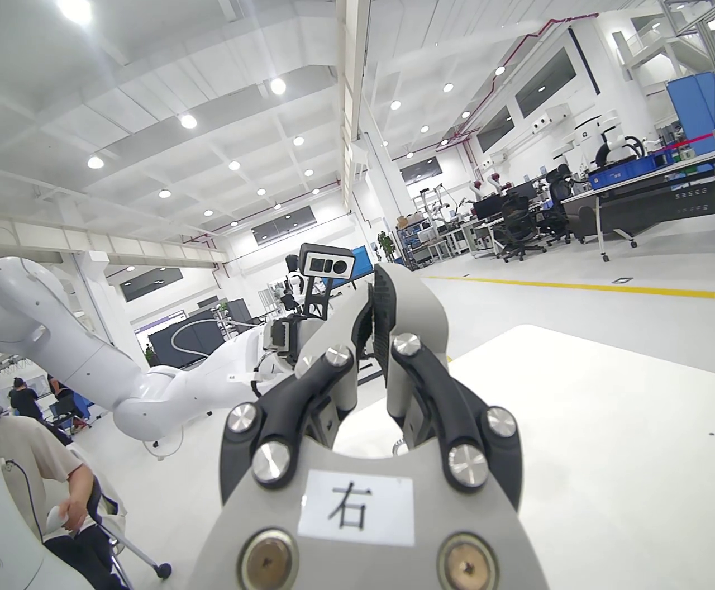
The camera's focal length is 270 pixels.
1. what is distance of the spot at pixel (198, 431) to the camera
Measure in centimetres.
315.1
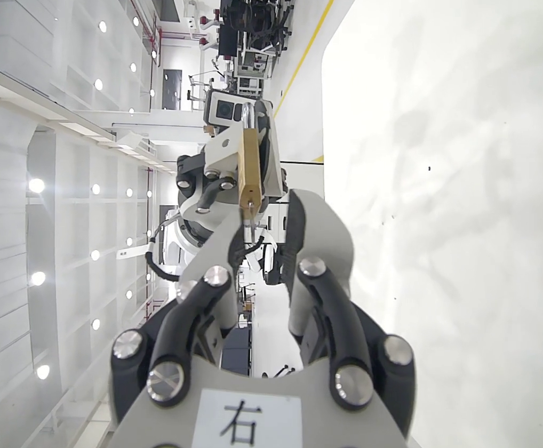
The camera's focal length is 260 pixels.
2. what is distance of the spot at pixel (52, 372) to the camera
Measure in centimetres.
352.9
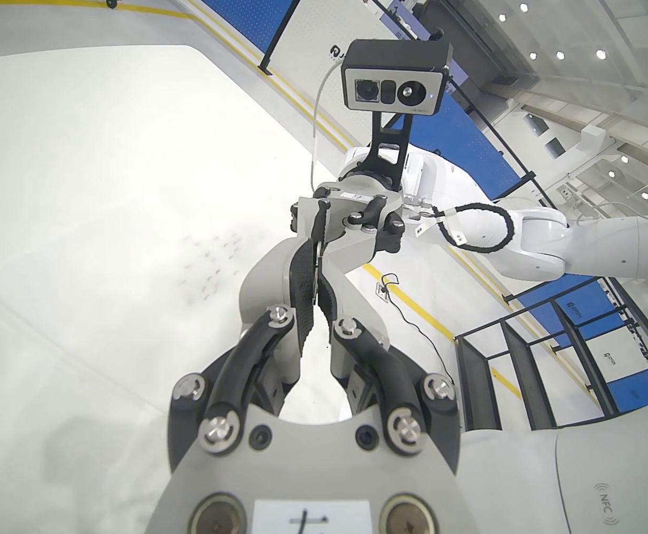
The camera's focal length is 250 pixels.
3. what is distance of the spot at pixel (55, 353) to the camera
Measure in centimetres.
17.4
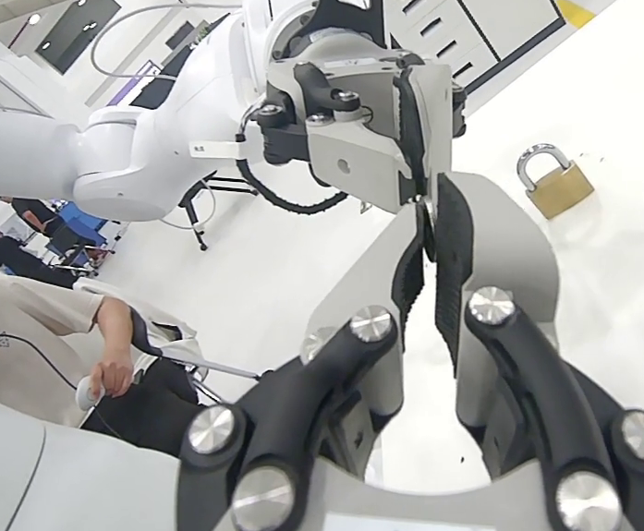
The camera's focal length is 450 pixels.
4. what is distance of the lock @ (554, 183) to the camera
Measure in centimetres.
30.4
